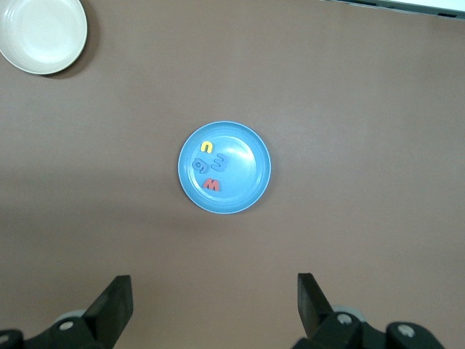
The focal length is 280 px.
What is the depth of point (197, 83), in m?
0.610
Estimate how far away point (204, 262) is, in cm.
63.7
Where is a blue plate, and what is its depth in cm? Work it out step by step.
Position in the image: (225, 161)
Edge pixels: (178, 167), (270, 167)
Apparent size = 270 - 178 = 92 px
Physical size: about 19.7 cm
Depth = focal length * physical size / apparent size = 280 * 19.7 / 92 = 60.0 cm
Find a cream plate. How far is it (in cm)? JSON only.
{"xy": [42, 32], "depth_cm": 60.2}
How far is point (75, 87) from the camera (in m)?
0.615
